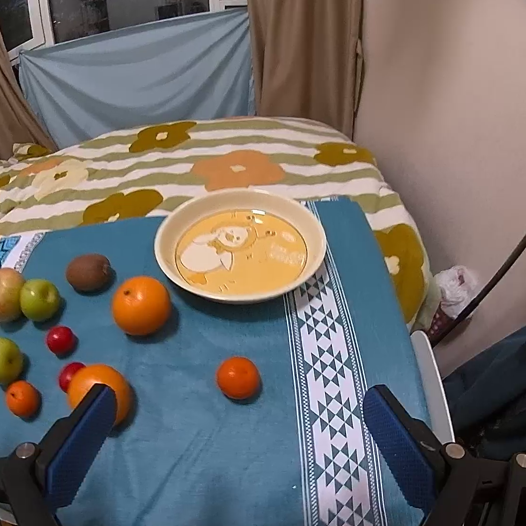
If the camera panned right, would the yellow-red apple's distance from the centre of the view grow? Yes
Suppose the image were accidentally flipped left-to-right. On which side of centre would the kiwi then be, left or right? Right
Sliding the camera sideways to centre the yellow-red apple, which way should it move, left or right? Left
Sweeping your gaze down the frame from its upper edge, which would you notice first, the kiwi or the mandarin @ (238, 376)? The kiwi
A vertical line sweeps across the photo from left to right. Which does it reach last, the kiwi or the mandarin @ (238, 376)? The mandarin
